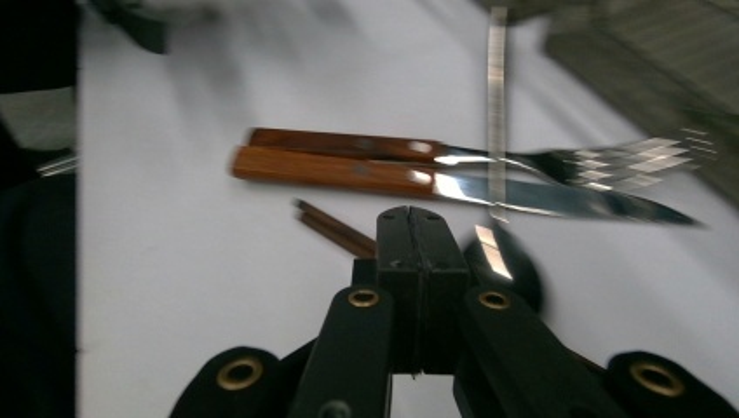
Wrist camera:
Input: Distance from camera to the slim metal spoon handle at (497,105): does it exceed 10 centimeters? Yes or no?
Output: yes
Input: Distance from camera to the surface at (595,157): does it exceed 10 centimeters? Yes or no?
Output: yes
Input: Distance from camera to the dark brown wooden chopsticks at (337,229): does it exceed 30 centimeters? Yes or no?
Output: no
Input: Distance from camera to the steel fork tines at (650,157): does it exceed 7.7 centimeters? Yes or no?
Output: yes
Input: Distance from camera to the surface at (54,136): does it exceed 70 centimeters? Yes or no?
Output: yes
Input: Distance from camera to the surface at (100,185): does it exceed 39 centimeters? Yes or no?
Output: no
